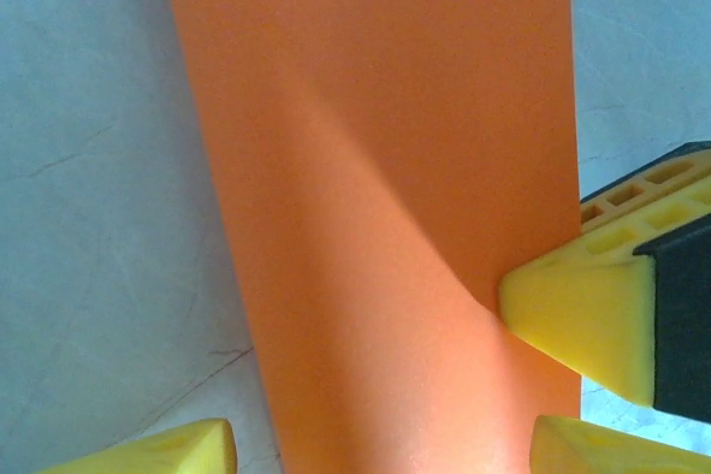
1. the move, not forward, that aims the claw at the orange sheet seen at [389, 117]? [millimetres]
2 millimetres to the right; 56 millimetres up.
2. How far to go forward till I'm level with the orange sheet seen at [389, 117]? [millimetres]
Approx. 36 millimetres.
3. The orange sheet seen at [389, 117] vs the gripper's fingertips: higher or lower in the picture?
Higher.
